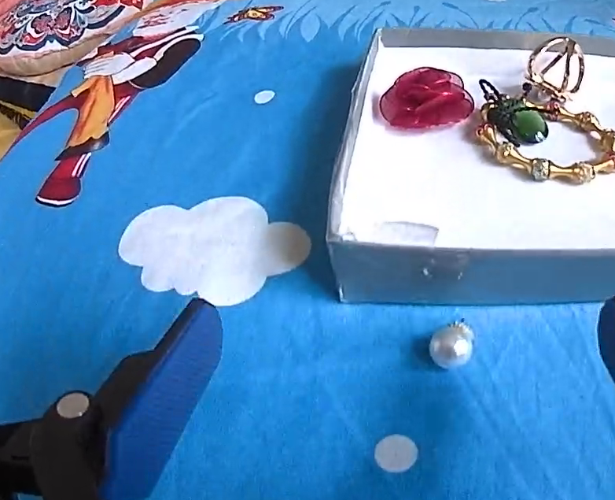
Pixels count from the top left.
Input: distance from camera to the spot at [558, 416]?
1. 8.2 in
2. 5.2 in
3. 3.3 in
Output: 2
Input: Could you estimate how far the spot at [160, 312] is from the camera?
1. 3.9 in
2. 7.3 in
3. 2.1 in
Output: 2
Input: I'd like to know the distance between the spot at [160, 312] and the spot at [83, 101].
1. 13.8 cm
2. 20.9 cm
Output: 2
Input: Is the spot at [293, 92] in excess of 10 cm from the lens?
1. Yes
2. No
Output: 1
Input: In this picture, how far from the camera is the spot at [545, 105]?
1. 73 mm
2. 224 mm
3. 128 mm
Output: 2
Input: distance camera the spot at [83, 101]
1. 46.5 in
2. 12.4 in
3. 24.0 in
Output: 2
